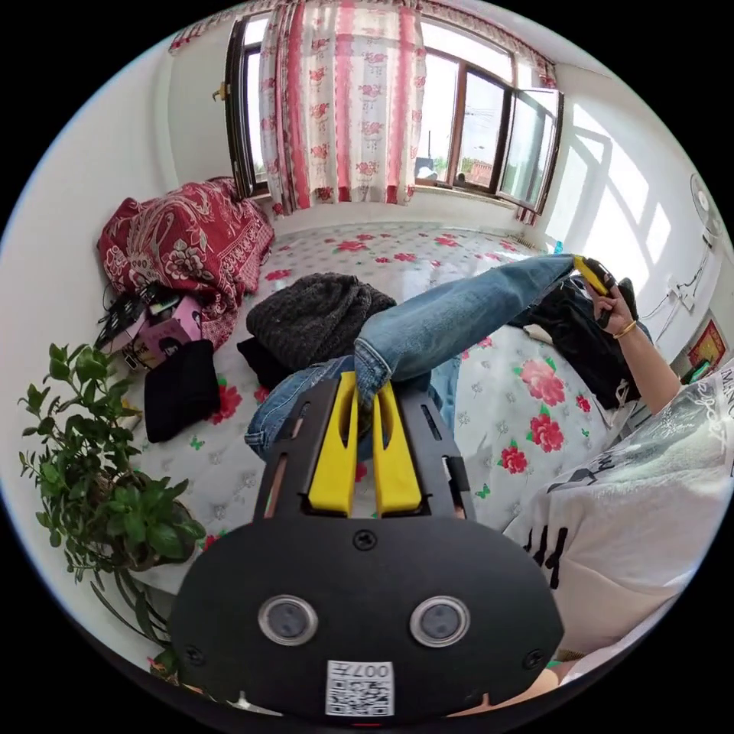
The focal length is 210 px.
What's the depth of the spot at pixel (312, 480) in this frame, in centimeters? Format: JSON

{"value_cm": 6.6}

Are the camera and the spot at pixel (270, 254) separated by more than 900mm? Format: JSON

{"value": true}

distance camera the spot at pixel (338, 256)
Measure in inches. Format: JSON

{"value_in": 44.0}

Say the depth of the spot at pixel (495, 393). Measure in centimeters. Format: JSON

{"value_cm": 56.3}

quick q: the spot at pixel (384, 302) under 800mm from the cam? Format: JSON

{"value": true}

